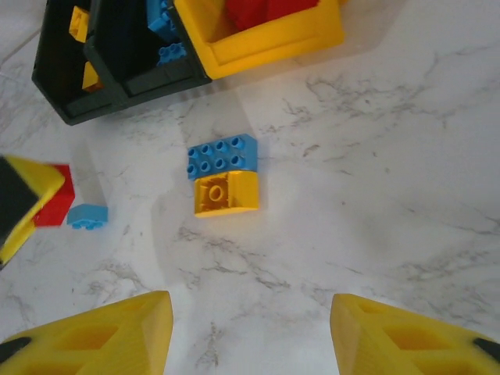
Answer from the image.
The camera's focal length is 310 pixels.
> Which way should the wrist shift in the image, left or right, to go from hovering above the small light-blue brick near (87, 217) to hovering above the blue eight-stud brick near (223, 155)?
Right.
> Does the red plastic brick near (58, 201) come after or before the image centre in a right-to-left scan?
After.
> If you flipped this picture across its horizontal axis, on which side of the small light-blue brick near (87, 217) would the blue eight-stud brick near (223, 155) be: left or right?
Right.
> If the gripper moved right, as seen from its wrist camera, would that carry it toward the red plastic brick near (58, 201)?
No.
